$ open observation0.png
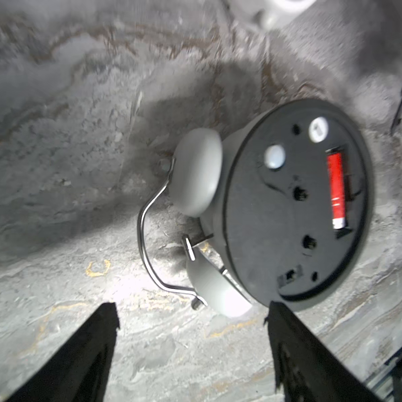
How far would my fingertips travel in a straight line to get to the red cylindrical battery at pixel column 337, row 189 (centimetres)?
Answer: 11.3
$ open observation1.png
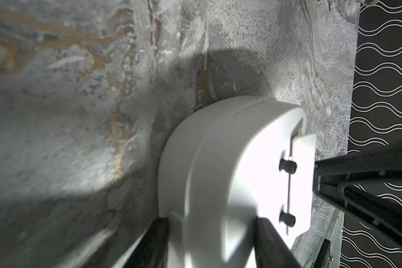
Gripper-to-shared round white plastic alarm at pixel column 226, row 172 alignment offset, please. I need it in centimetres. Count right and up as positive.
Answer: (0.5, 3.2)
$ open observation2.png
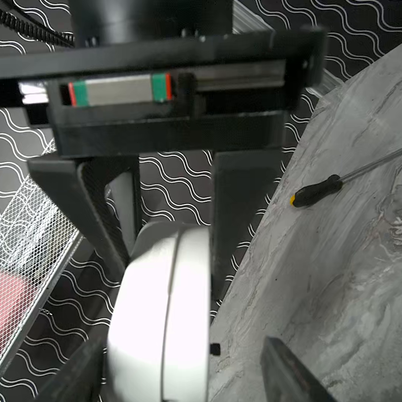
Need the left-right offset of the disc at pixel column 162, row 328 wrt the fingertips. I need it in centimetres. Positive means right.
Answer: -0.8
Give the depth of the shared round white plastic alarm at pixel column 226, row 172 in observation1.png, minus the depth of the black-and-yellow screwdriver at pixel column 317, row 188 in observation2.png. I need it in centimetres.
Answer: -31.0
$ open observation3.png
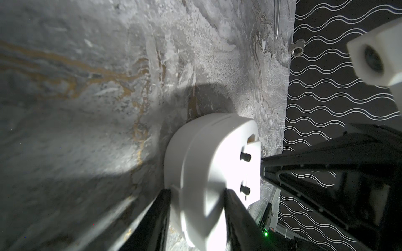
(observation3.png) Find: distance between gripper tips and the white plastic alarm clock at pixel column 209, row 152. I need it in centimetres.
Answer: 3.6
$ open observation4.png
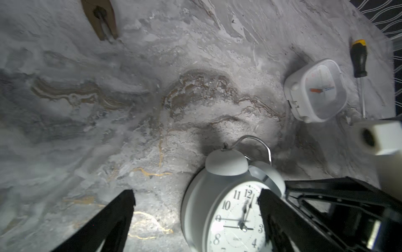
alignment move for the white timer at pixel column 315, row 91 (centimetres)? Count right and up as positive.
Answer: (20.2, 1.9)
